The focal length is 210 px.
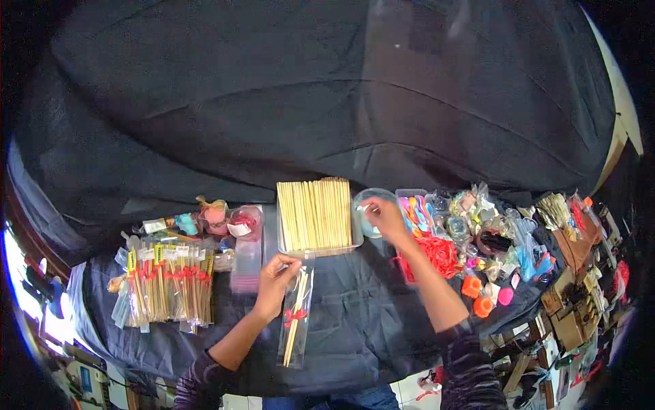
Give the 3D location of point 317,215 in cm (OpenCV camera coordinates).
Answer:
(-2.4, 2.1, 53.8)

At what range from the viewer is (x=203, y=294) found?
1.278ft

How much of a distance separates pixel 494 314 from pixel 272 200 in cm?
71.7

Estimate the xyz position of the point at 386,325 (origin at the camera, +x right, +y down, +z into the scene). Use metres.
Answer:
(0.129, 0.257, 0.392)

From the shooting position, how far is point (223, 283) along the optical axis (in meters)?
0.426

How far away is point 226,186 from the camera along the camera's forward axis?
19.37 inches

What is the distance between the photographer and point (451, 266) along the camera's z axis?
449 millimetres

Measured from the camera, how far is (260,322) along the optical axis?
12.67 inches

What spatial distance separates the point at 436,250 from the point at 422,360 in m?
0.269

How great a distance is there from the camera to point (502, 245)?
0.491 m

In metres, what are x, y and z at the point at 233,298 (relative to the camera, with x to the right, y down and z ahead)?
(-0.213, 0.209, 0.417)

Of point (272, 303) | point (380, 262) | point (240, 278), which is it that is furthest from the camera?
point (380, 262)

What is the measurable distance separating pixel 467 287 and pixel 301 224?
0.469 meters

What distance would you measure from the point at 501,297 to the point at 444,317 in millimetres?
310

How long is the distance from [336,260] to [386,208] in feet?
0.596

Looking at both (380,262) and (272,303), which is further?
(380,262)

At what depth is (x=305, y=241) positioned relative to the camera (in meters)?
0.512

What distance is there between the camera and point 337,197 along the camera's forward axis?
555 millimetres

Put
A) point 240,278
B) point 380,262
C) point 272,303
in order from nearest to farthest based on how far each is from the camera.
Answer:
point 272,303
point 240,278
point 380,262

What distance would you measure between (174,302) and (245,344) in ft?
0.686

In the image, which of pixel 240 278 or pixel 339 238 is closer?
pixel 240 278

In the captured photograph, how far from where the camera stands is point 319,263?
1.637 ft
